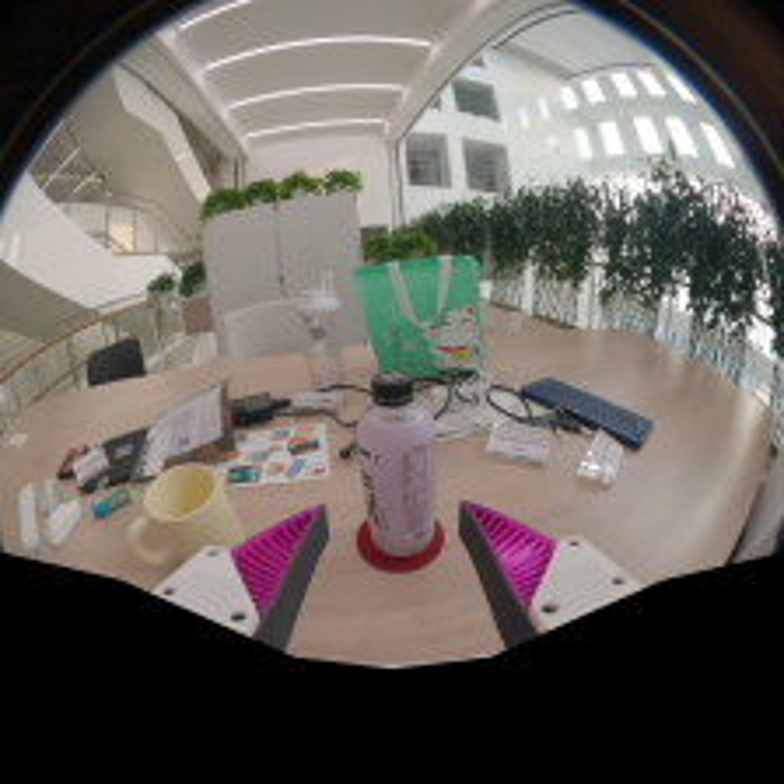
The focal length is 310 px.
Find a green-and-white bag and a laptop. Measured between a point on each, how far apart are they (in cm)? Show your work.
Green-and-white bag: pixel (421, 309), depth ≈ 60.9 cm
Laptop: pixel (169, 435), depth ≈ 45.7 cm
Difference across the image ≈ 54.2 cm
Depth difference = 60.9 − 45.7 = 15.2 cm
Distance = √(difference across the image² + depth difference²) = √(54.2² + 15.2²) = 56.3 cm
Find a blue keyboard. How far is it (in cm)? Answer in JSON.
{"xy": [586, 411], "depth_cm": 47.4}
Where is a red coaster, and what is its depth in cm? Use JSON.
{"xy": [400, 561], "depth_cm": 25.9}
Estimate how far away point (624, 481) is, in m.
0.312
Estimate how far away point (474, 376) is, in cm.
64.5
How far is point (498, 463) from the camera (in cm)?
39.2
